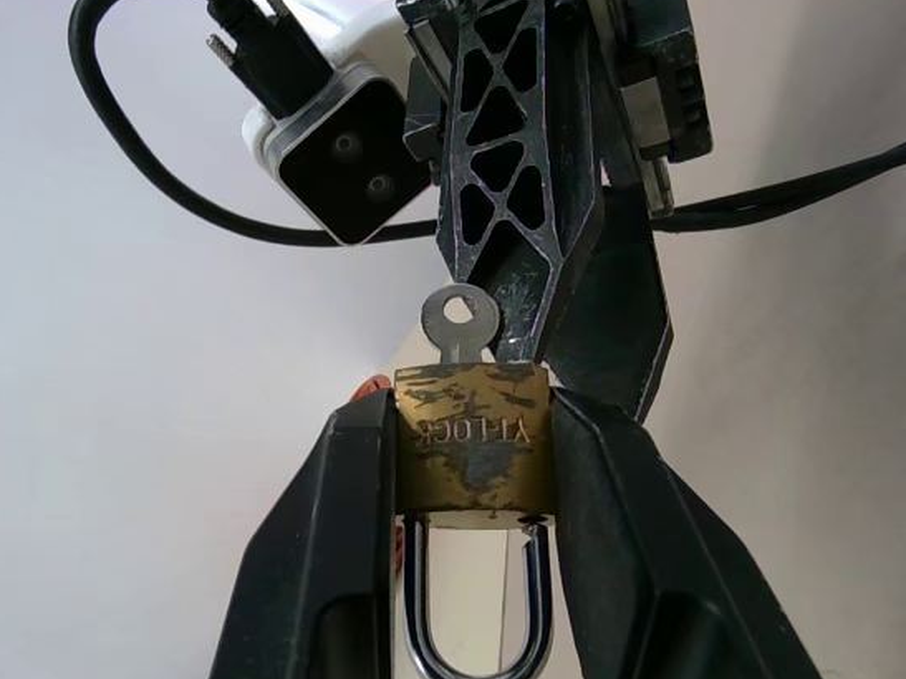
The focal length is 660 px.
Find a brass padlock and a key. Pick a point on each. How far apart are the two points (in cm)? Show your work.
Brass padlock: at (476, 451), depth ≈ 9.1 cm
Key: at (461, 322), depth ≈ 10.4 cm
Offset in the image plane ≈ 1.9 cm
Depth offset = 10.4 − 9.1 = 1.3 cm
Distance = √(offset in the image plane² + depth offset²) = √(1.9² + 1.3²) = 2.3 cm
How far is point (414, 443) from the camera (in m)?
0.092
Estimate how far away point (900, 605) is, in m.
0.166
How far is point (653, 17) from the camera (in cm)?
12.6
